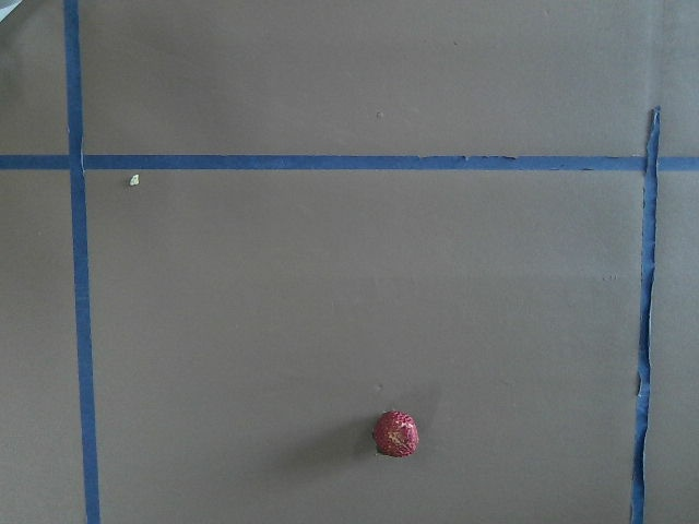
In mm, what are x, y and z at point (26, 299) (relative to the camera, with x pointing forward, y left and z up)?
(347, 221, -24)

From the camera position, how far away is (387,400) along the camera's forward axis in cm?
36.3

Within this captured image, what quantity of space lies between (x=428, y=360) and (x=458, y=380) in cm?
2.6

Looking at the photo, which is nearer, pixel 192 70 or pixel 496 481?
pixel 192 70

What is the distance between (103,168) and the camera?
1.125ft

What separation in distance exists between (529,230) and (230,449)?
0.26 meters

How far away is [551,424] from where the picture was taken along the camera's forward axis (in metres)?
0.37

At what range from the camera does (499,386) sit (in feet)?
1.20

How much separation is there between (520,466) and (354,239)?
0.21m

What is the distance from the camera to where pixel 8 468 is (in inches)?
13.95

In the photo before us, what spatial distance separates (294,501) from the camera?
366mm

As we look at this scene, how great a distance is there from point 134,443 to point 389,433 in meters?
0.18

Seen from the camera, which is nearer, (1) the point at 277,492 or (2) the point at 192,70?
(2) the point at 192,70

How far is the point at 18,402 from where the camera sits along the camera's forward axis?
0.35m

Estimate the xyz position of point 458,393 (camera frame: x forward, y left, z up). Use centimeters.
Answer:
(36.5, -7.8, -9.2)

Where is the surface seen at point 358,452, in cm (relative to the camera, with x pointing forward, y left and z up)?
(36.5, -0.6, -13.5)

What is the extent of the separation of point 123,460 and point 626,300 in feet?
1.23

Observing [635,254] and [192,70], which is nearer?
[192,70]

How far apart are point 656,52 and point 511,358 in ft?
0.78

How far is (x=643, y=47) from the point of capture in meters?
0.35

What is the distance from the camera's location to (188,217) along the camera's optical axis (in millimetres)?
348
